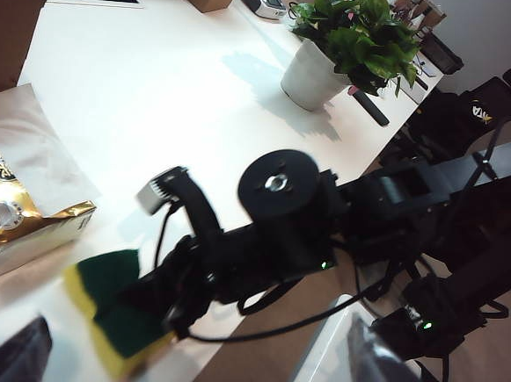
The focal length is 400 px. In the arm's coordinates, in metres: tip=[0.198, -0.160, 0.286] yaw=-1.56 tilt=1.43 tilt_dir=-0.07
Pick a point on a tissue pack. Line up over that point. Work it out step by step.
Tissue pack: at (9, 215)
Going straight down, the gripper lands: below the picture
Gap right in the picture ≈ -0.081 m
Gap up in the picture ≈ 0.168 m
Picture right, in the arm's axes = (cos(yaw), sin(yaw)) = (cos(-1.56), sin(-1.56)) = (0.011, -1.000)
Picture up, in the arm's axes = (-sin(yaw), cos(yaw)) = (1.000, 0.011)
Move = gap right · picture right + gap up · picture up = -0.081 · (0.011, -1.000) + 0.168 · (1.000, 0.011) = (0.167, 0.083) m
New position = tip + move = (0.198, -0.160) + (0.167, 0.083) = (0.365, -0.077) m
Distance to move = √(0.167² + 0.083²) = 0.186 m
Lined up to begin with (within 0.02 m)? 0.186 ≥ 0.02, so no
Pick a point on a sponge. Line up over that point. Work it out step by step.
Sponge: at (120, 311)
Going straight down, the gripper lands: below the picture
Gap right in the picture ≈ 0.031 m
Gap up in the picture ≈ 0.151 m
Picture right, in the arm's axes = (cos(yaw), sin(yaw)) = (cos(-1.56), sin(-1.56)) = (0.011, -1.000)
Picture up, in the arm's axes = (-sin(yaw), cos(yaw)) = (1.000, 0.011)
Move = gap right · picture right + gap up · picture up = 0.031 · (0.011, -1.000) + 0.151 · (1.000, 0.011) = (0.151, -0.029) m
New position = tip + move = (0.198, -0.160) + (0.151, -0.029) = (0.349, -0.189) m
Distance to move = √(0.151² + (-0.029)²) = 0.154 m
Lined up to begin with (within 0.02 m)? 0.154 ≥ 0.02, so no
